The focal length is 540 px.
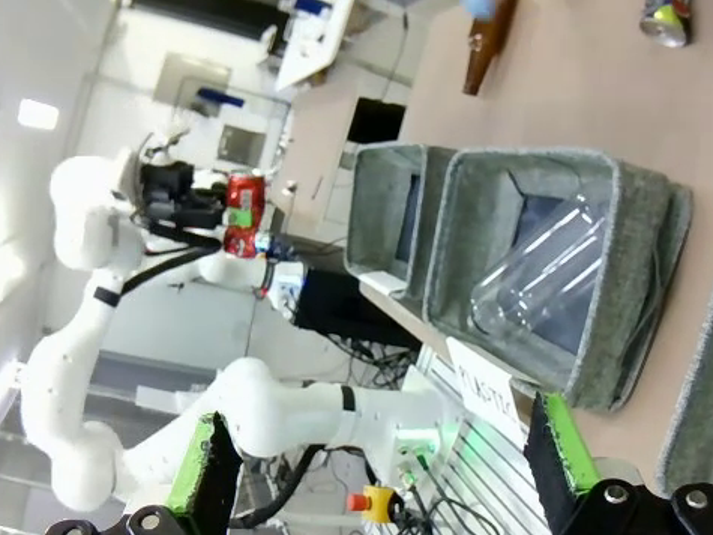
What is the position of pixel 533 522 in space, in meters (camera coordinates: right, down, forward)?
(0.254, 0.364, 0.698)

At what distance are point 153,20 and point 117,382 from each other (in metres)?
3.851

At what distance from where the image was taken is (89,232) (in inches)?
30.11

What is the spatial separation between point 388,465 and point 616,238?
0.722 metres

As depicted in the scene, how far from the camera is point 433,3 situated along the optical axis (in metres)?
3.271

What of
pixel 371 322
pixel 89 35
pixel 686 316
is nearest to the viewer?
pixel 686 316

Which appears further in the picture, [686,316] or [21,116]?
[21,116]

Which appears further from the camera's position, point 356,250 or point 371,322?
point 371,322

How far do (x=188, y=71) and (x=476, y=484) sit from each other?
5.460 metres

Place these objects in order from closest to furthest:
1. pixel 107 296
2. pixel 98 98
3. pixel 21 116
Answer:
pixel 107 296 → pixel 21 116 → pixel 98 98

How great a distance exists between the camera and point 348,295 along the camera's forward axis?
198.4cm

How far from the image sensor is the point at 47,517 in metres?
3.152

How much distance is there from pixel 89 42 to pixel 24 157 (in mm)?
1701

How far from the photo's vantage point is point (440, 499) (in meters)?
0.861

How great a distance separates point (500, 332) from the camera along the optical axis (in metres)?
0.630

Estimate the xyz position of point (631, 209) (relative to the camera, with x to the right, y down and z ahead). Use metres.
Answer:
(0.222, -0.048, 0.404)

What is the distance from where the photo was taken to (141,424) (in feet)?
15.687

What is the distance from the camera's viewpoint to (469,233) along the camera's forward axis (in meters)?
0.677

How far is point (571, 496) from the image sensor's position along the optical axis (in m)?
0.105

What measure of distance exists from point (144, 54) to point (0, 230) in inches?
101.05

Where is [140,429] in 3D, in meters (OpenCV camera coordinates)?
(-2.034, 1.498, 4.708)

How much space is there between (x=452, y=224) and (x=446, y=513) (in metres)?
0.539

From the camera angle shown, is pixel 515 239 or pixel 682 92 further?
pixel 515 239
